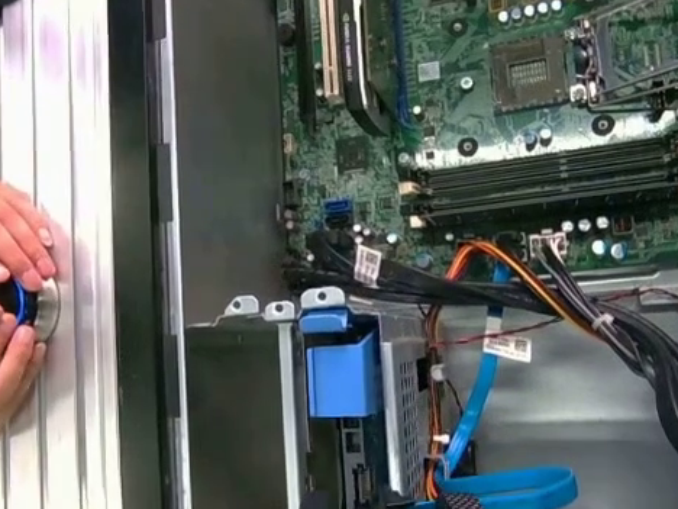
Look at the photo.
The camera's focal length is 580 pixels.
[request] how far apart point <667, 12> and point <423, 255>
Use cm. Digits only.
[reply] 18.7
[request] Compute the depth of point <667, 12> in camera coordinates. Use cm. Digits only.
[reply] 31.8
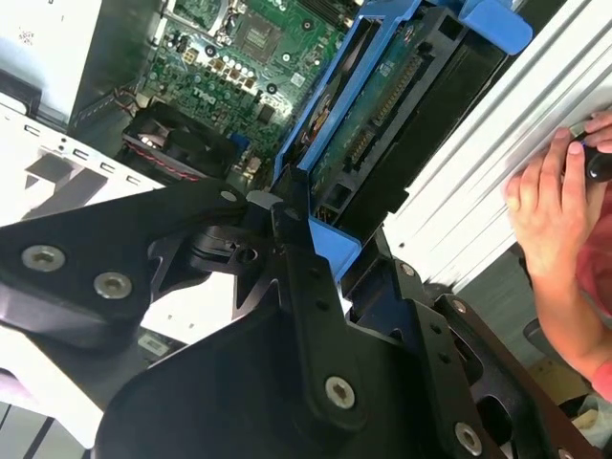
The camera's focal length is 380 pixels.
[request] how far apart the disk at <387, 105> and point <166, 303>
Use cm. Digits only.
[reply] 60.5
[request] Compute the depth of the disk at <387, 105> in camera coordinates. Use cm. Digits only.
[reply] 11.7
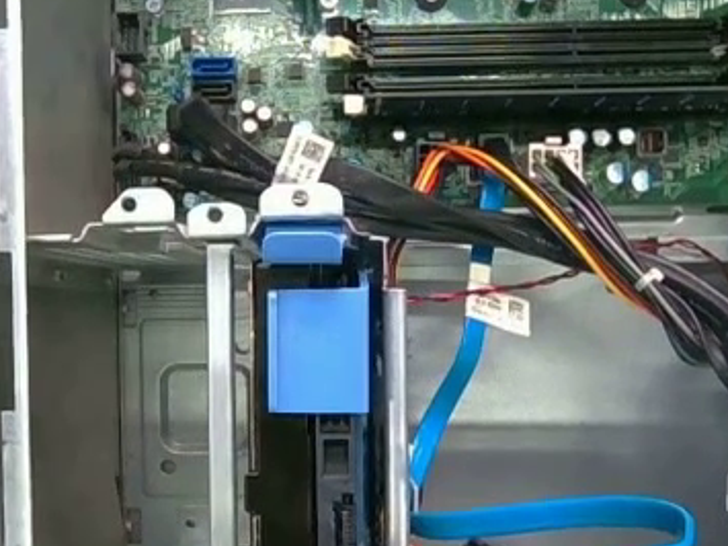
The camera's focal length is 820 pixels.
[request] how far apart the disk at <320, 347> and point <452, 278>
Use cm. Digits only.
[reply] 16.4
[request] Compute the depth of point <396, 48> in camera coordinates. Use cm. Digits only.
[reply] 30.7
